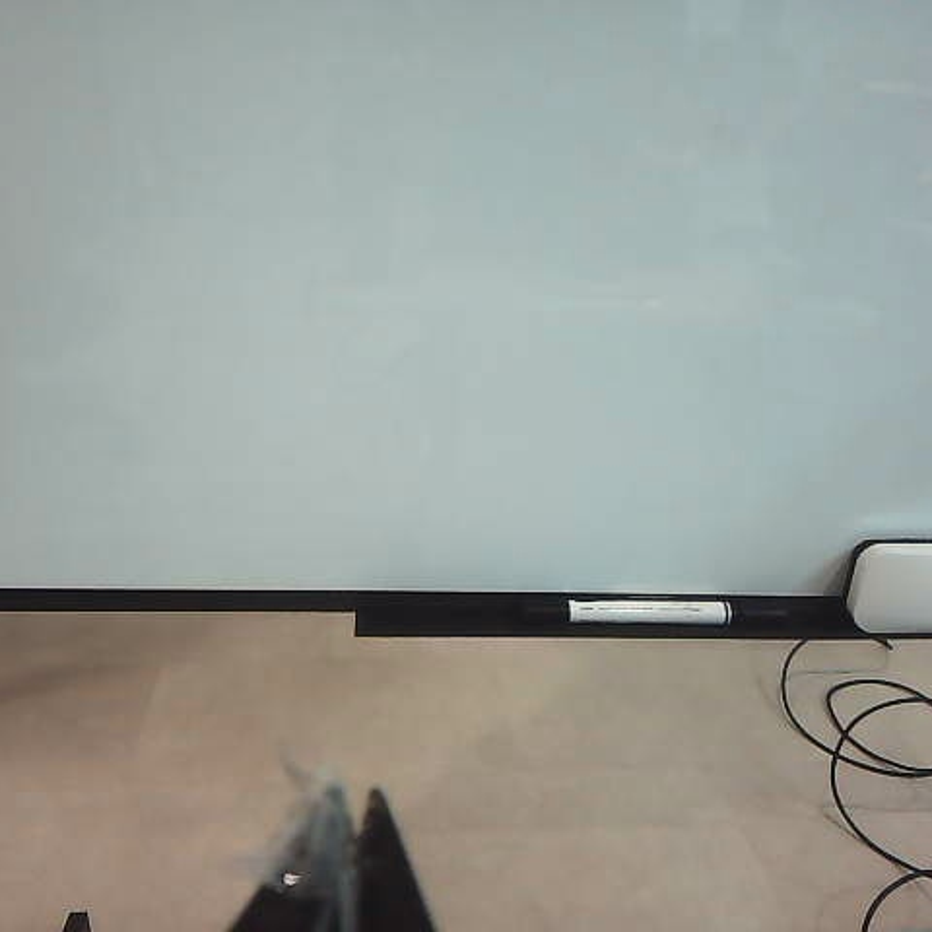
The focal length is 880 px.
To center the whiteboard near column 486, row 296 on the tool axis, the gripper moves 34 mm right and 78 mm down.
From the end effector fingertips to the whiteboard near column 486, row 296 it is 430 mm.
